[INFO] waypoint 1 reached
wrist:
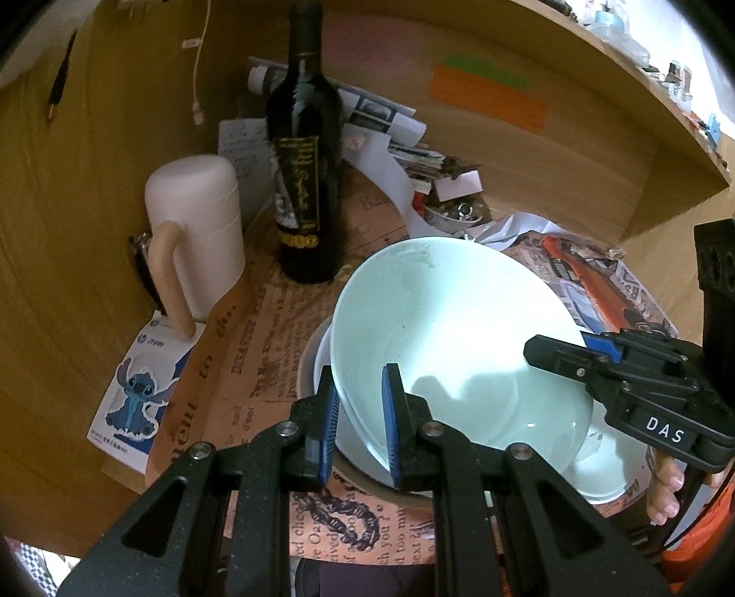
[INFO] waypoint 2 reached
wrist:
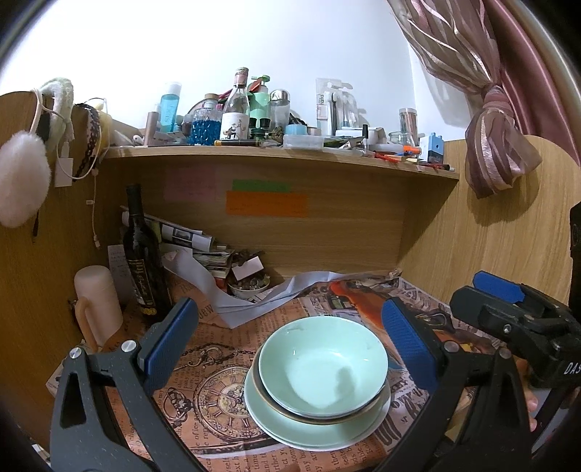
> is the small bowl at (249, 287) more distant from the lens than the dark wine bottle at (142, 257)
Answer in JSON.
{"value": true}
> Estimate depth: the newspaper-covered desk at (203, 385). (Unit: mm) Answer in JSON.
{"value_mm": 253}
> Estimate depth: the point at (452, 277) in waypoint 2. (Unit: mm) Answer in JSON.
{"value_mm": 418}
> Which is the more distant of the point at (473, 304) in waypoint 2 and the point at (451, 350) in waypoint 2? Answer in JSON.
{"value": "point at (473, 304) in waypoint 2"}
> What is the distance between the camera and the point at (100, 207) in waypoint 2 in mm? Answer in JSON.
{"value_mm": 324}
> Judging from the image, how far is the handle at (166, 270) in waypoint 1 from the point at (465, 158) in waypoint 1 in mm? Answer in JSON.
{"value_mm": 459}
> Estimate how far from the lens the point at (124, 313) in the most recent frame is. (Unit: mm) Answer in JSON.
{"value_mm": 336}
